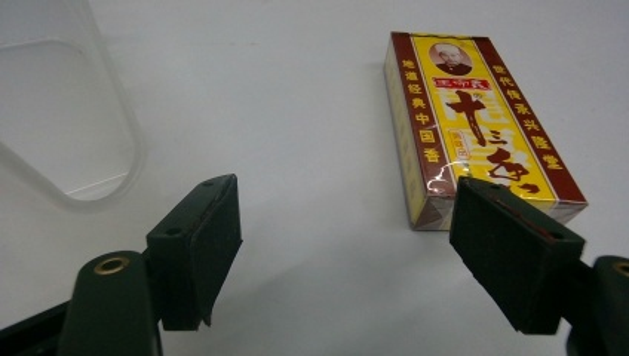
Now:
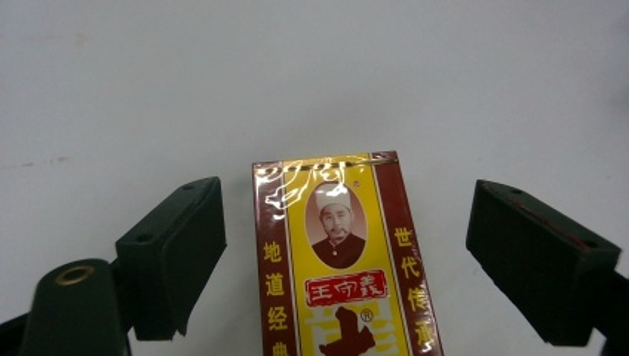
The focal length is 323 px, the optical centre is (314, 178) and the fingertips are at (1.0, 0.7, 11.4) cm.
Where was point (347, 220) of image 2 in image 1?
[458, 58]
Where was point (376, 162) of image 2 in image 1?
[474, 38]
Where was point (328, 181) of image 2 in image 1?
[442, 42]
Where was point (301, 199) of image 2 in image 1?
[425, 47]
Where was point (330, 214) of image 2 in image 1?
[445, 54]
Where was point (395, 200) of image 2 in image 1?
[490, 54]
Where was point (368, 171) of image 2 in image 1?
[469, 42]
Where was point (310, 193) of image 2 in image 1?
[431, 45]
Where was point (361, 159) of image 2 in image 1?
[464, 37]
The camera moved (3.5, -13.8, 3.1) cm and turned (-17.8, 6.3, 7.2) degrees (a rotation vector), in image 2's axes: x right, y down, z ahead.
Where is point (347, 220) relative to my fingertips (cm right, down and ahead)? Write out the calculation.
In image 1: (458, 58)
Lens distortion: small
With the camera's turn undone = (458, 58) rotated by (17.8, -6.3, -7.2) degrees = (415, -86)
Disparity in y = -86 − 220 = -306 px
Pixels from centre = -86 − 178 = -264 px
Depth = (focal length × move down − pixels from centre × move ahead) ÷ disparity = (323 × (-13.8) − (-264) × 3.1) ÷ (-306) = (-4457.4 − (-818.4)) ÷ (-306) = -3639 ÷ (-306) = 11.9 cm
Right of the camera = (x − centre x) × depth ÷ focal length = (347 − 314) × 11.9 ÷ 323 = 1.2 cm
Down from the camera = (y − centre y) × depth ÷ focal length = (220 − 178) × 11.9 ÷ 323 = 1.5 cm
Offset = (right, down, depth) − fingertips = (1.2, 1.5, 11.9) − (1.0, 0.7, 11.4) = (0.2, 0.8, 0.5) cm
Between the fingers? yes
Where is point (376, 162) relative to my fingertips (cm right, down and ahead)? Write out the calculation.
In image 1: (474, 38)
Lens distortion: small
With the camera's turn undone = (474, 38) rotated by (17.8, -6.3, -7.2) degrees = (433, -115)
Disparity in y = -115 − 162 = -277 px
Pixels from centre = -115 − 178 = -293 px
Depth = (focal length × move down − pixels from centre × move ahead) ÷ disparity = (323 × (-13.8) − (-293) × 3.1) ÷ (-277) = (-4457.4 − (-908.3)) ÷ (-277) = -3549.1 ÷ (-277) = 12.8 cm
Right of the camera = (x − centre x) × depth ÷ focal length = (376 − 314) × 12.8 ÷ 323 = 2.5 cm
Down from the camera = (y − centre y) × depth ÷ focal length = (162 − 178) × 12.8 ÷ 323 = -0.6 cm
Offset = (right, down, depth) − fingertips = (2.5, -0.6, 12.8) − (1.0, 0.7, 11.4) = (1.5, -1.3, 1.4) cm
Between the fingers? no
